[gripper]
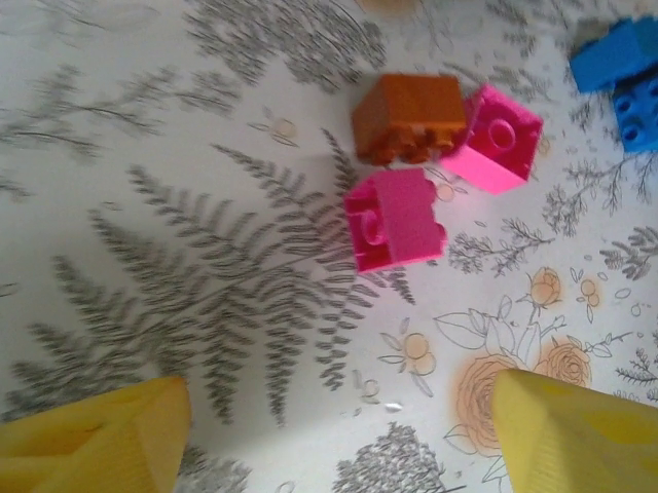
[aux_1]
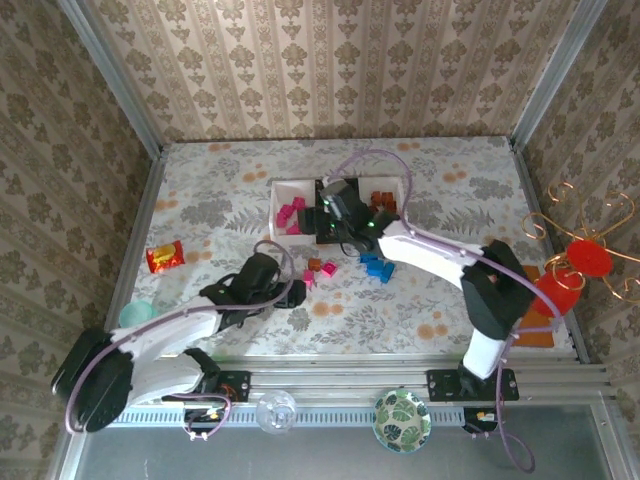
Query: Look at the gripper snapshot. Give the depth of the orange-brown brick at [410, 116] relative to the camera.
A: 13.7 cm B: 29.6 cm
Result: A
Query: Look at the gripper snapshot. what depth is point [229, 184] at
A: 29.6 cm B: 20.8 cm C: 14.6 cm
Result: C
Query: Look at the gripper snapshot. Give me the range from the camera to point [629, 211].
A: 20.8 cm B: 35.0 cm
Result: A
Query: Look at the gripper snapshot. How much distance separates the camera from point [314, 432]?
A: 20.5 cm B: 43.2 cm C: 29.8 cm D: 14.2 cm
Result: D
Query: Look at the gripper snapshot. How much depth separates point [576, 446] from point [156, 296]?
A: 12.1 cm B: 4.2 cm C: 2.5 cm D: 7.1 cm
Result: D
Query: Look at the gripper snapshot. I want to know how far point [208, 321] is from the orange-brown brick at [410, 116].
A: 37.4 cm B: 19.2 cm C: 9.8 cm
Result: C
